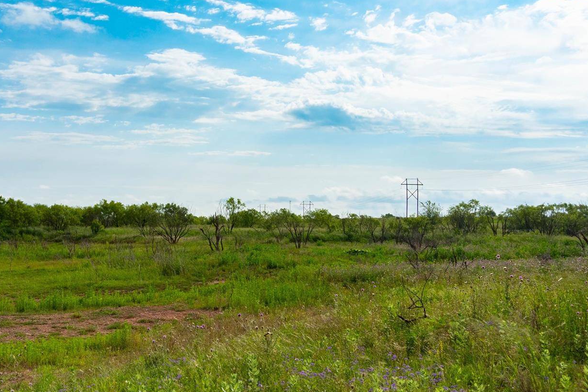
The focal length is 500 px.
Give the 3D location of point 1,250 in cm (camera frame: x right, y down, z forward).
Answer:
(-2194, 411, 3504)

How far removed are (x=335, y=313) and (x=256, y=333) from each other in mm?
2035

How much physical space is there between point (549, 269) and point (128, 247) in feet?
97.8

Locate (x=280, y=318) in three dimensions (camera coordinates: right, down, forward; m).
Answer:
(-0.36, 2.93, 11.85)

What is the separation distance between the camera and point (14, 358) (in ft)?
30.0

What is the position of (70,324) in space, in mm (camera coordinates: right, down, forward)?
(-6339, 3663, 13455)

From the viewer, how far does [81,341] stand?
427 inches

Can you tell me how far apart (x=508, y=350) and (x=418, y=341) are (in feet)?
4.46

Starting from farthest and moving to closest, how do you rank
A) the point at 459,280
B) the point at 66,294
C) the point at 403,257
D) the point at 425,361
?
the point at 403,257, the point at 66,294, the point at 459,280, the point at 425,361

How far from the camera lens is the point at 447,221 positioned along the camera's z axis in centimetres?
5696

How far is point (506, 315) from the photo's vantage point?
7.89 m

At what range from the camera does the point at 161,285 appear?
20763mm

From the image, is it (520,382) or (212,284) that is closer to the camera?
(520,382)

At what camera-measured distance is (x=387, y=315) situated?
8789mm

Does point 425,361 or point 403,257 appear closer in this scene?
point 425,361

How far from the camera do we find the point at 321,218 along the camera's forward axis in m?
62.2

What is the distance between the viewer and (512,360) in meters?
6.08

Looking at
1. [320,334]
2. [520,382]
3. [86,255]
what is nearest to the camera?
[520,382]

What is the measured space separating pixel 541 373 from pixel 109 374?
569cm

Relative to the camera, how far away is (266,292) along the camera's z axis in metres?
16.5

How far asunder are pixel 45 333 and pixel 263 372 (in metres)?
8.60

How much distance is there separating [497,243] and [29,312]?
1158 inches

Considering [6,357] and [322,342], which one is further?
[6,357]
